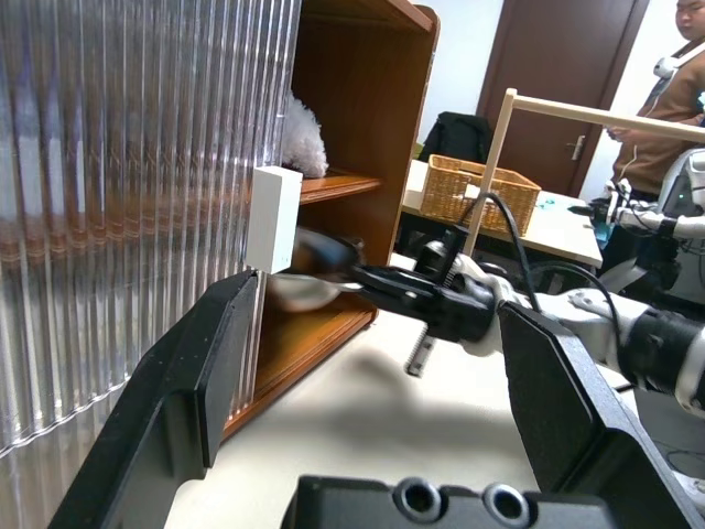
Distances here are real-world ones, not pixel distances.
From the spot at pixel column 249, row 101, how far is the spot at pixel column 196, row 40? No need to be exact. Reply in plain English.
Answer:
Roughly 0.04 m in a straight line.
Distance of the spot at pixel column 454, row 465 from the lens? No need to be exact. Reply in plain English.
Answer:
Close to 0.33 m.
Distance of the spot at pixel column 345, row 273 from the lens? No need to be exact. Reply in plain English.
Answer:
About 0.35 m from the camera.
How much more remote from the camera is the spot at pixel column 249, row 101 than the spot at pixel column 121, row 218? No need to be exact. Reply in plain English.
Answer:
The gap is 0.04 m.
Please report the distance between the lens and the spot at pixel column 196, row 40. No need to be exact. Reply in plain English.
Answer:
About 0.18 m from the camera.
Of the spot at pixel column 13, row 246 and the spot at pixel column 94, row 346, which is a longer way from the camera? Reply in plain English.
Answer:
the spot at pixel column 94, row 346
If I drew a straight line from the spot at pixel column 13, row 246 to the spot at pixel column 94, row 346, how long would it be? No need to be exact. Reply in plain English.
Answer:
Looks like 0.06 m.
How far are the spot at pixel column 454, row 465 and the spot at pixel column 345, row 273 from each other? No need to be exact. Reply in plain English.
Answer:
Roughly 0.17 m in a straight line.
